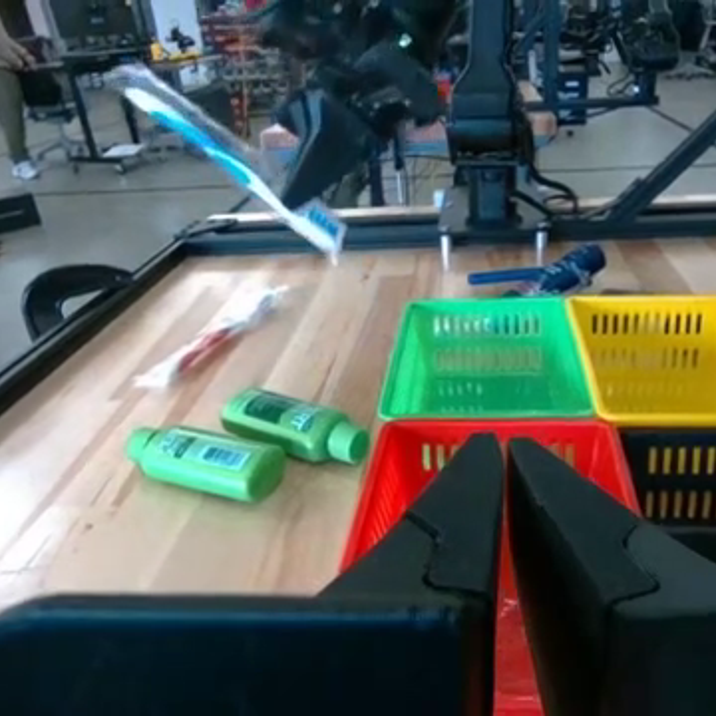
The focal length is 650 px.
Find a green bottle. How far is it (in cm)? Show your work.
Position in the image: (213, 464)
Edges: (198, 489), (211, 433)
Apparent span = √((211 − 198)² + (489 − 433)²) = 57 px
Actual span ≈ 3.3 cm
Depth = focal length × actual span ÷ apparent span = 650 × 3.3 ÷ 57 = 37.6 cm
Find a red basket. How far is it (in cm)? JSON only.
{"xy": [418, 444], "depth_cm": 32.0}
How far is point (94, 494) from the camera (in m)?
0.38
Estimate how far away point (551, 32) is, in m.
2.15
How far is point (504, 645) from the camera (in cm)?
26.9
